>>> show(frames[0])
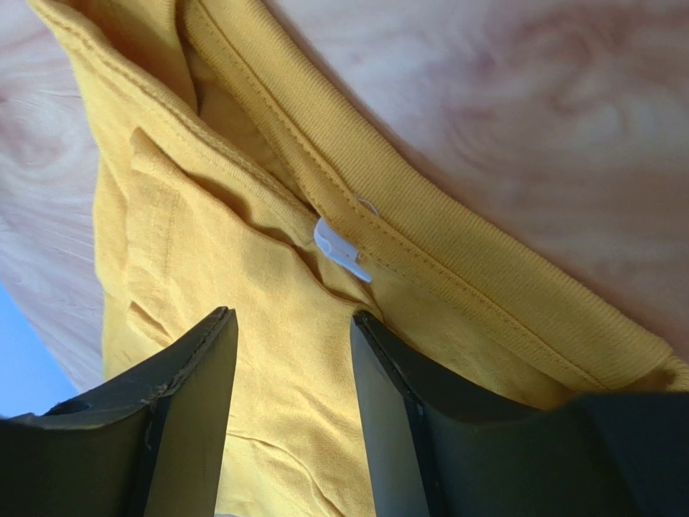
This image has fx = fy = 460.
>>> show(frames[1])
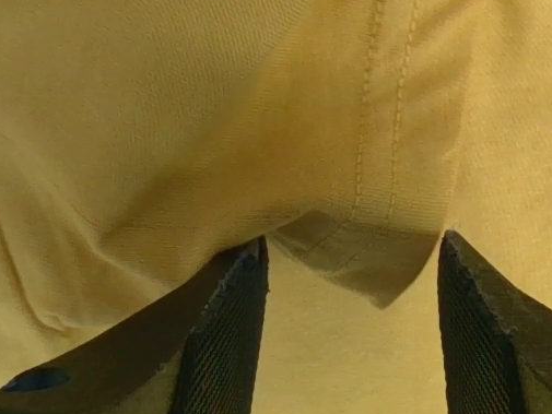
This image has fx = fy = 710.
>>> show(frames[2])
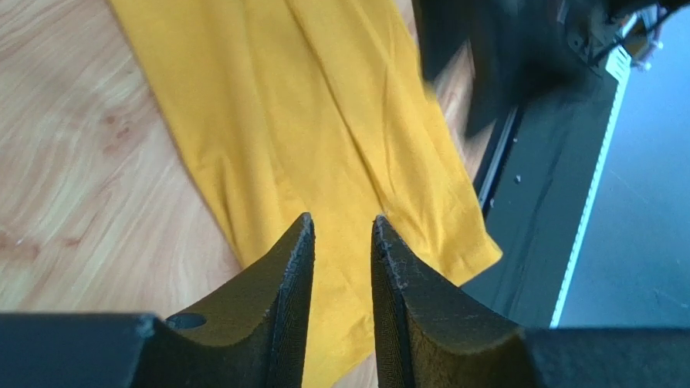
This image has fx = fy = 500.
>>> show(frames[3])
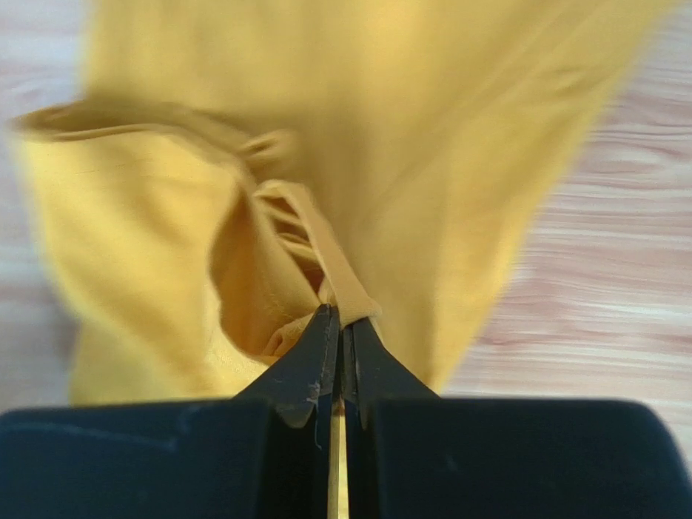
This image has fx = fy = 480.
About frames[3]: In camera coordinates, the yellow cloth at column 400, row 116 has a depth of 21.6 centimeters.
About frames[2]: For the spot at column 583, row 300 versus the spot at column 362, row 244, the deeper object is the spot at column 583, row 300.
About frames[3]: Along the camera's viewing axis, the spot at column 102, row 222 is 23.1 centimeters out.
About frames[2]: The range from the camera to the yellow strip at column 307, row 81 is 38.1 centimeters.
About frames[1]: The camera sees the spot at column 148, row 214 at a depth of 14.6 centimeters.
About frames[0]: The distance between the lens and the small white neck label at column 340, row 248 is 12.3 centimeters.
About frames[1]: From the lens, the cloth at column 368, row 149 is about 14.2 centimeters away.
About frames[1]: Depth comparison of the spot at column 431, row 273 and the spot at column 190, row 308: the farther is the spot at column 431, row 273.
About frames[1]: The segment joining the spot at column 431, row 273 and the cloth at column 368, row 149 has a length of 3.9 centimeters.
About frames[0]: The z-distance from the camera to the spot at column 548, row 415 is 4.1 centimeters.
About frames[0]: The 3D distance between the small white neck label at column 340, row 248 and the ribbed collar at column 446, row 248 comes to 2.7 centimeters.
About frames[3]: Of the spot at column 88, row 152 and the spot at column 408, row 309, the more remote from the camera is the spot at column 408, row 309.
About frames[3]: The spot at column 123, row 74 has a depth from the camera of 20.9 centimeters.
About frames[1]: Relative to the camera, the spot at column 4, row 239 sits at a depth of 15.2 centimeters.
